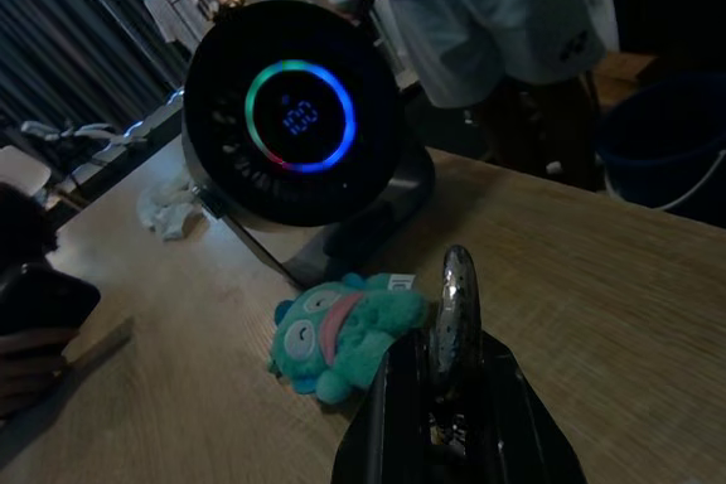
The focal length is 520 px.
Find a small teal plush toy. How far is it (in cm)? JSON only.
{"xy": [337, 330], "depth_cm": 26.7}
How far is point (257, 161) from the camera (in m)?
0.312
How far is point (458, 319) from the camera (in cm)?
8.5
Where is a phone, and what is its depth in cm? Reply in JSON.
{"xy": [40, 296], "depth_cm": 45.5}
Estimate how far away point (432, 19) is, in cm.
87.8
